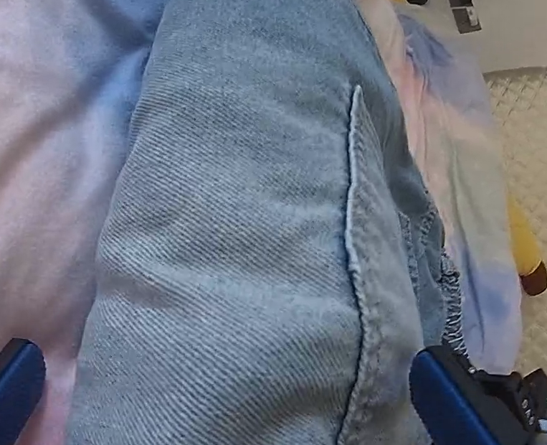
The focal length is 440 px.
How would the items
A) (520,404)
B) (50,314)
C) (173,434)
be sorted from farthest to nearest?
(520,404) > (50,314) > (173,434)

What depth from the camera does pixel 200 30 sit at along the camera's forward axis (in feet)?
0.404

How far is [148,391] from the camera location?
0.081m

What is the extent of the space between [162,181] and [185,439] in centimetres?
5.9

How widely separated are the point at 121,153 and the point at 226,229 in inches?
2.22

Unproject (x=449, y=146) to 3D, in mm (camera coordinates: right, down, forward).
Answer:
(387, -164, 897)

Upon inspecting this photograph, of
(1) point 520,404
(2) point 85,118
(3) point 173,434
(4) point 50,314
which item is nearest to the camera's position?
(3) point 173,434

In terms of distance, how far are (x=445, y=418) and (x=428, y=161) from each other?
0.829m

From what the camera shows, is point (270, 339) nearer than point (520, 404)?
Yes

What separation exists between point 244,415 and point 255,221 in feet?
0.142

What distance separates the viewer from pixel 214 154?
107mm

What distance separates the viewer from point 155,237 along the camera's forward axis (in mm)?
98

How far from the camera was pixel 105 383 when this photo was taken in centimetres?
8.6

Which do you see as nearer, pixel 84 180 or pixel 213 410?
pixel 213 410

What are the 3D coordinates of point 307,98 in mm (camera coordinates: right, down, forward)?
(11, -37, 129)

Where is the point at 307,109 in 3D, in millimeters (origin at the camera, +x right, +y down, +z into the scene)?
(11, -33, 127)

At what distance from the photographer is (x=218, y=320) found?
86 mm

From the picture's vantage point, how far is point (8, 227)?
0.092 meters

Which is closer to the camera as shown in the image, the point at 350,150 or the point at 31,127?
the point at 31,127

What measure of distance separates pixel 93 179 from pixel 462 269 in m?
0.822

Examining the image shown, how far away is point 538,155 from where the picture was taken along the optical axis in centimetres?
114.5

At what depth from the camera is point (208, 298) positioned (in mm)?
89
